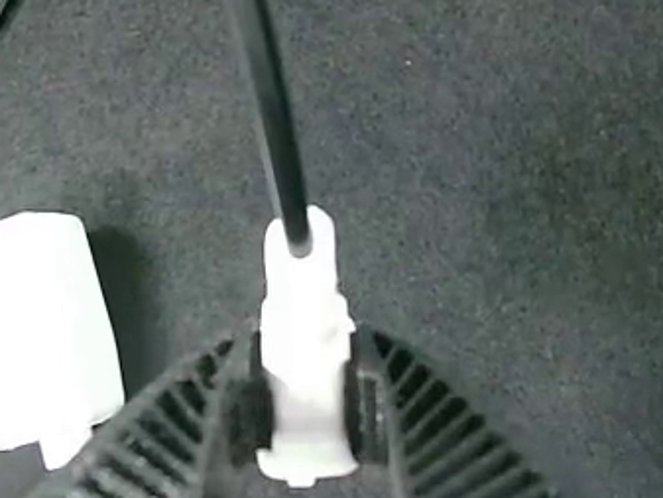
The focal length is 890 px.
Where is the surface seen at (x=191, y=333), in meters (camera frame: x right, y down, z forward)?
(-0.032, 0.019, 0.205)

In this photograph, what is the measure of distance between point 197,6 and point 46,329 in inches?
3.34

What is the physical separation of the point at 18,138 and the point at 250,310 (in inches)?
3.19

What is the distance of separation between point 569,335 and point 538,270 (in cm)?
1.4

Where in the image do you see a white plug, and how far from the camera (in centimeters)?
(305, 298), 12.3 centimeters

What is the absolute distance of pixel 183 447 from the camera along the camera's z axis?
10.4 centimetres

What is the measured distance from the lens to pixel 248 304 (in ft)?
0.66

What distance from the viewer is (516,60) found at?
0.617 ft

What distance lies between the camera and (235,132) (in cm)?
21.0

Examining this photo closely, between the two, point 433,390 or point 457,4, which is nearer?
point 433,390

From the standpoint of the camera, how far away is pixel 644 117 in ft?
0.58

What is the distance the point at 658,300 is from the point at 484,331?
0.03 m

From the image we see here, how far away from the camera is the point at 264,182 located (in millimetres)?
205

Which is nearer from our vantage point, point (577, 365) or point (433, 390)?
point (433, 390)

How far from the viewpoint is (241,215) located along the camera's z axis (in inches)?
8.10

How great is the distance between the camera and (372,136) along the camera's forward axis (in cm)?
19.7

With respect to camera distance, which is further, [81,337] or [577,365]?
[81,337]

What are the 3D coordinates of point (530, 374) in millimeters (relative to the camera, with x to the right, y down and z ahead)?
(40, 25, 177)
